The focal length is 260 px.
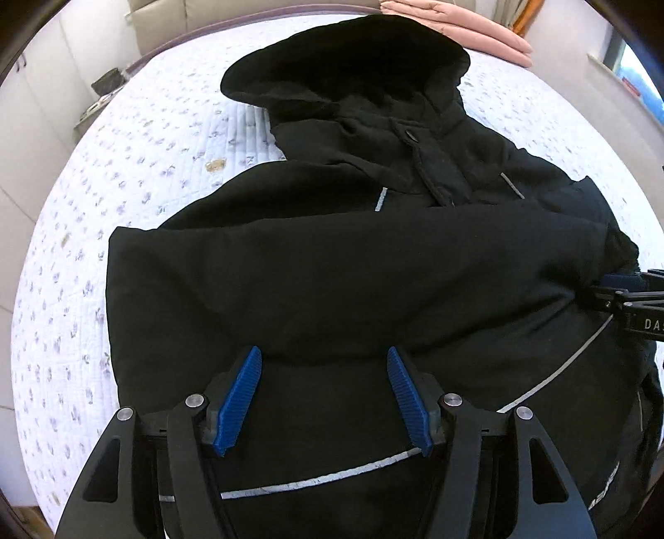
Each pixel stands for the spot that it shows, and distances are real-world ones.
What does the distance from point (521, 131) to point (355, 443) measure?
0.444 m

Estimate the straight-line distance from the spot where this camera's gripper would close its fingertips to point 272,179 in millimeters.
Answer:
109

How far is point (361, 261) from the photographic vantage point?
4.72 inches

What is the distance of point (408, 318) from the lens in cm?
12.2

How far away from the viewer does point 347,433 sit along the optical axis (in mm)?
104

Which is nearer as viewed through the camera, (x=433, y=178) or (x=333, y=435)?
(x=333, y=435)

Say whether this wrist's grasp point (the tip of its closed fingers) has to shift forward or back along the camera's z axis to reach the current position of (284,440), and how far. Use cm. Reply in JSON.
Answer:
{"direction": "back", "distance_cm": 2.8}

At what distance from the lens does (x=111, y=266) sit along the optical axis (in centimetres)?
11.4

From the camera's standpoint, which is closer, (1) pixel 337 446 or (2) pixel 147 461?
(2) pixel 147 461

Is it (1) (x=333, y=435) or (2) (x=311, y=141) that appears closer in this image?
(1) (x=333, y=435)

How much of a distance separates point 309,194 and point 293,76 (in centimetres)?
15.4

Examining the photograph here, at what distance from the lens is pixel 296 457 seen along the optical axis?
0.097m

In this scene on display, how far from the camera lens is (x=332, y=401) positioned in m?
0.112

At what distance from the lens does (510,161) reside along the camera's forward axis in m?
0.174

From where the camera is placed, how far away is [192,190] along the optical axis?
193mm

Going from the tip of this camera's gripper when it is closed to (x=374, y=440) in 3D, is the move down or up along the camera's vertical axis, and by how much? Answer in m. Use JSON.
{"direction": "down", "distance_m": 0.038}

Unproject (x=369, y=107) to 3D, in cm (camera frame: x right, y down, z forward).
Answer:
(4.2, -17.5, 20.8)

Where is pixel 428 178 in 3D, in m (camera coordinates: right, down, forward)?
(0.076, -0.078, 0.170)

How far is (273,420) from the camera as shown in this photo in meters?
0.107

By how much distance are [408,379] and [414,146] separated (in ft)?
0.570

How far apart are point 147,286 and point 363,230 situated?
0.120 meters

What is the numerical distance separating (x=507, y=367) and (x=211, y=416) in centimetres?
14.3

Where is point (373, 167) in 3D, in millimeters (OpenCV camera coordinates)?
(33, -82, 167)

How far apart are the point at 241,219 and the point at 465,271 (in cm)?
13.8

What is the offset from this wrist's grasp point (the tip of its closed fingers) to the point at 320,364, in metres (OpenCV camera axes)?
(-0.003, 0.006, -0.007)

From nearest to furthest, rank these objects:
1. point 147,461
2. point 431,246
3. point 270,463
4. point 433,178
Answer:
point 147,461 < point 270,463 < point 431,246 < point 433,178

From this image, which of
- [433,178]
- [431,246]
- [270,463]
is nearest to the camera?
[270,463]
